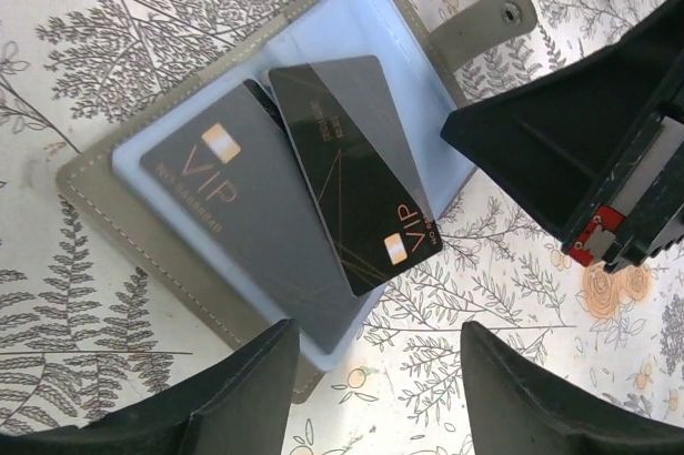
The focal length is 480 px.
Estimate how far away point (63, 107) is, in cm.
14.0
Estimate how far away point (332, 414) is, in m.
0.187
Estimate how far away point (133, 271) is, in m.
0.149
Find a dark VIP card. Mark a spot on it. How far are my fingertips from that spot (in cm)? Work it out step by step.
Where the fingertips would meet: pixel (380, 331), depth ≈ 14.9 cm
Dark VIP card: pixel (331, 94), depth ≈ 17.6 cm
Ahead = object depth - fingertip depth = 17.6 - 14.9 = 2.7 cm
Right of the fingertips ≈ -1.9 cm
Down from the fingertips ≈ -8.4 cm
Distance = √(ahead² + right² + down²) = √(2.7² + (-1.9)² + (-8.4)²) = 9.0 cm
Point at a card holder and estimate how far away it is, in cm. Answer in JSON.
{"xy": [328, 30], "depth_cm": 18.1}
